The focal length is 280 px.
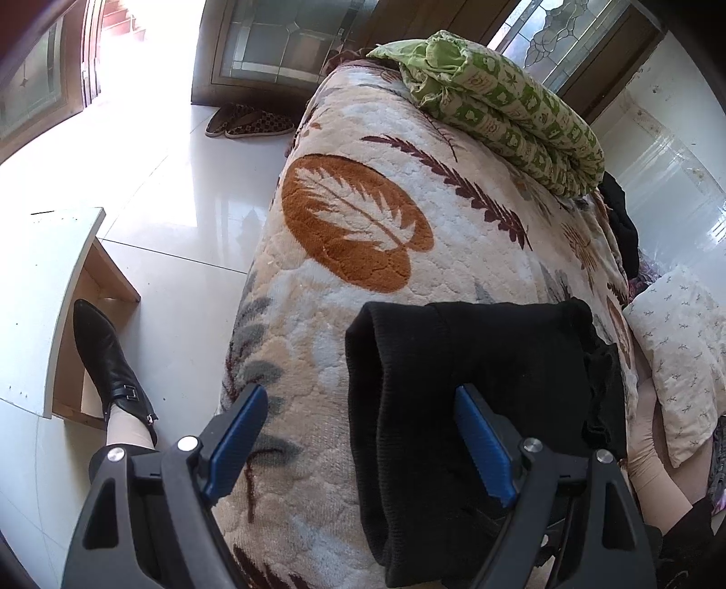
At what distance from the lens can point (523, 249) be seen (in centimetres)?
27.1

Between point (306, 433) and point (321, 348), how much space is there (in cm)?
4.7

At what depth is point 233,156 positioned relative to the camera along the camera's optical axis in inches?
29.07

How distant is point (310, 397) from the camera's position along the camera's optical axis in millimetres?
138

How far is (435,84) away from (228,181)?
2.072 feet

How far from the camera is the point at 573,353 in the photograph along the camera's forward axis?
203 millimetres

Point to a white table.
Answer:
(46, 295)

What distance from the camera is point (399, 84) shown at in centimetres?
38.4

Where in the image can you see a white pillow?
[681, 354]

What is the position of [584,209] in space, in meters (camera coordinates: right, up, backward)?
(0.558, 0.253, -0.483)

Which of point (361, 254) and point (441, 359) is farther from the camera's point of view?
point (361, 254)

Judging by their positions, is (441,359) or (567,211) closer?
(441,359)

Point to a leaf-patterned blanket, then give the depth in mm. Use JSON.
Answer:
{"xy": [363, 218], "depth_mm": 198}

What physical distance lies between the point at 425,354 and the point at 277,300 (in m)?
0.094

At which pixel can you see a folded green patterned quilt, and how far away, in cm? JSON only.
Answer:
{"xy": [513, 109], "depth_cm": 28.8}

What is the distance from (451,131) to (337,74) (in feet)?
0.844

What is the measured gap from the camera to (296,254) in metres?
0.176

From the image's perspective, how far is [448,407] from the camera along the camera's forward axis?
0.111 metres

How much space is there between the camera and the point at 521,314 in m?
0.164

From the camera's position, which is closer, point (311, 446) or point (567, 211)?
point (311, 446)

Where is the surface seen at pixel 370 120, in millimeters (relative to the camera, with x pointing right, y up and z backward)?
(14, 230, -278)
